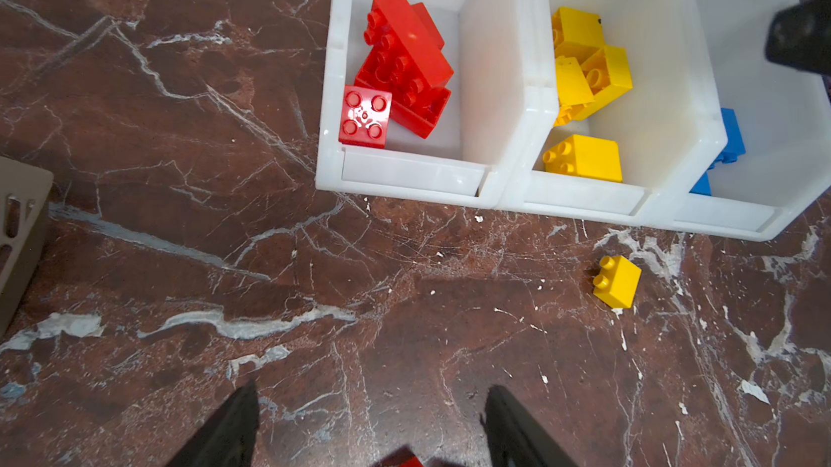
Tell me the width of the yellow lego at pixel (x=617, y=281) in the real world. Measured across, the yellow lego at pixel (x=617, y=281) comes to 3.1 centimeters.
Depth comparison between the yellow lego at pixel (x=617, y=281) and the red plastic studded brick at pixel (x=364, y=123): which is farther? In terms of distance to the camera, between the yellow lego at pixel (x=617, y=281) and the red plastic studded brick at pixel (x=364, y=123) the larger belongs to the yellow lego.
